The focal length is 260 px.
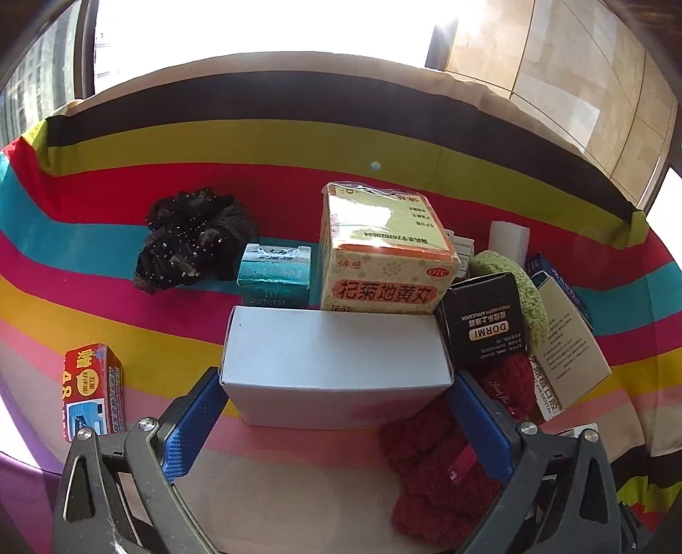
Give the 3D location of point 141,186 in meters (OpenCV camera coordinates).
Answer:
(-0.203, -0.110, 0.199)

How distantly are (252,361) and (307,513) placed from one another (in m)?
0.098

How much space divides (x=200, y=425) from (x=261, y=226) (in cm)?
17.4

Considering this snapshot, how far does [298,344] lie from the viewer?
0.324ft

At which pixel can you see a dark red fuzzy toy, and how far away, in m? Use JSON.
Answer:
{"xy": [430, 465], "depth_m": 0.107}

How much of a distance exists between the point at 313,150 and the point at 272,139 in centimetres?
3.4

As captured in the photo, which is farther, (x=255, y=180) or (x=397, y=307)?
(x=255, y=180)

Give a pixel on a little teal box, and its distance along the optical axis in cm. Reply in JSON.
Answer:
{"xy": [275, 275], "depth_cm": 11.9}

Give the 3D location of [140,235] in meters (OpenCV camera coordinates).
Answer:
(-0.208, -0.060, 0.215)

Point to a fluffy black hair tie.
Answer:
(194, 239)

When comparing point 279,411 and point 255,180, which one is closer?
point 279,411

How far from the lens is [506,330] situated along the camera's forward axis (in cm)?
10.7

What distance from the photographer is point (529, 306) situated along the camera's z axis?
11.2 cm

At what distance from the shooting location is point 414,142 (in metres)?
0.163

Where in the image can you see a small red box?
[94, 390]

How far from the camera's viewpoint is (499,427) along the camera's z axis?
66 millimetres

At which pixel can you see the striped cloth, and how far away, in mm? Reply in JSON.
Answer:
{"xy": [128, 307], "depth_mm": 168}

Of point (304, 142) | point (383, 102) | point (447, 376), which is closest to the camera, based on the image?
point (447, 376)

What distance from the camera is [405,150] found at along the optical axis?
16.8 cm

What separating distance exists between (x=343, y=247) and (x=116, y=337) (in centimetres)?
19.2

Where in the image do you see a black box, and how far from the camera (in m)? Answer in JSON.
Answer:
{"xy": [485, 324], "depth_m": 0.108}

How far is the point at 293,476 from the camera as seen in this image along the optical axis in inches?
4.73

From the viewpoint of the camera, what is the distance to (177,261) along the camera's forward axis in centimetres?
15.6
